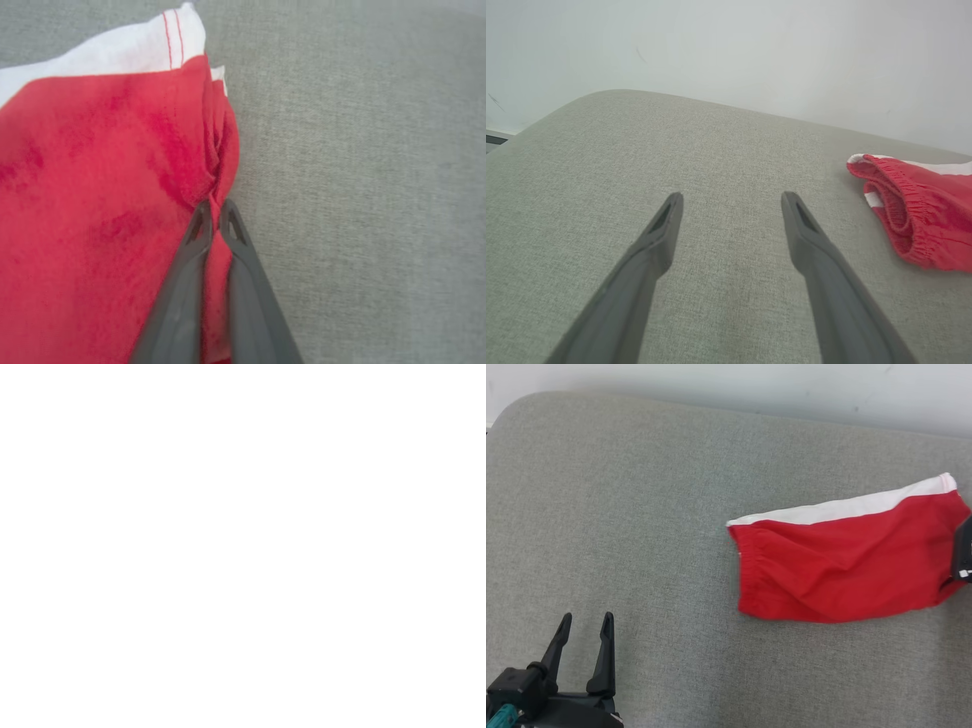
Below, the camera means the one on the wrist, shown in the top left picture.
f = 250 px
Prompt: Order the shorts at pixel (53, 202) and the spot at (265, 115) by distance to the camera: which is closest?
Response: shorts at pixel (53, 202)

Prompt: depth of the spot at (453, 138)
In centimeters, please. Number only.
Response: 15

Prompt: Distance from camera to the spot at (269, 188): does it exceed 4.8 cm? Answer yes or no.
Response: Yes

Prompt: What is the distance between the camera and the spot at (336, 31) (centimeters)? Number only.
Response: 16

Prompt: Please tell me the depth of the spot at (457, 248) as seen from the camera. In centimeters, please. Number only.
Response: 13

